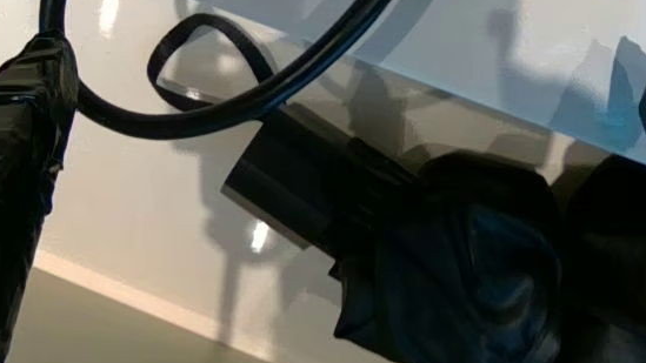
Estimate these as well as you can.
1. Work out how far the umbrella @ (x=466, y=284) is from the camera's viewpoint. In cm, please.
23.1 centimeters, roughly.
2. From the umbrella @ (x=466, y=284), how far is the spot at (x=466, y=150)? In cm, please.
That's roughly 5.4 centimeters.
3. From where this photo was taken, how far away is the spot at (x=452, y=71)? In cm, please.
Approximately 14.3 centimeters.
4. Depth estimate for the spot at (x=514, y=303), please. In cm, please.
23.0 centimeters or so.
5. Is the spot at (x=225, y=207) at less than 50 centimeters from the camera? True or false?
true
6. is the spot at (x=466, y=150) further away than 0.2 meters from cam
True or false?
true
